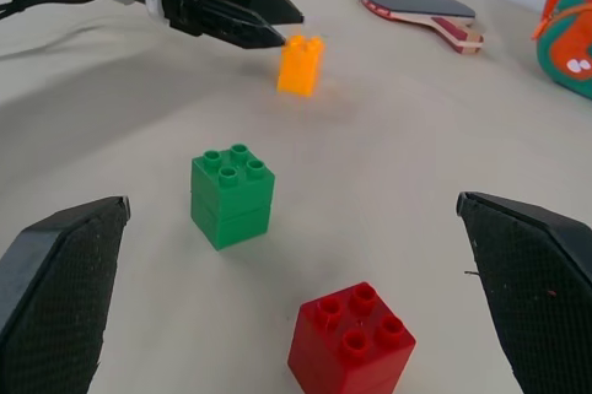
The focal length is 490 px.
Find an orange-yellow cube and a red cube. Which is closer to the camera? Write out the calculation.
Orange-yellow cube: pixel (301, 55), depth ≈ 39.0 cm
Red cube: pixel (350, 351), depth ≈ 16.0 cm
Comparison: 16.0 < 39.0
Answer: red cube
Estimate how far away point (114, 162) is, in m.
0.299
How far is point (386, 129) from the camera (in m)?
0.376
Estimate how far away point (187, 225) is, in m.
0.262
